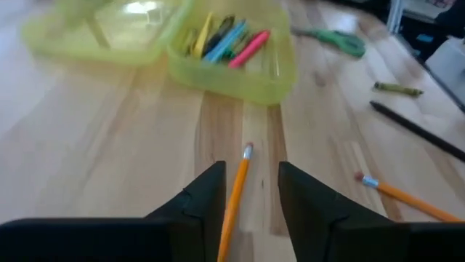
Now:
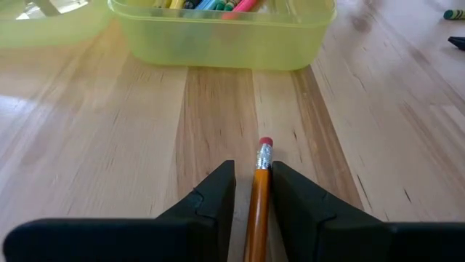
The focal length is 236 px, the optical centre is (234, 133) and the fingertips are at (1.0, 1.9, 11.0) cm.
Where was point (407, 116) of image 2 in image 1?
[329, 144]
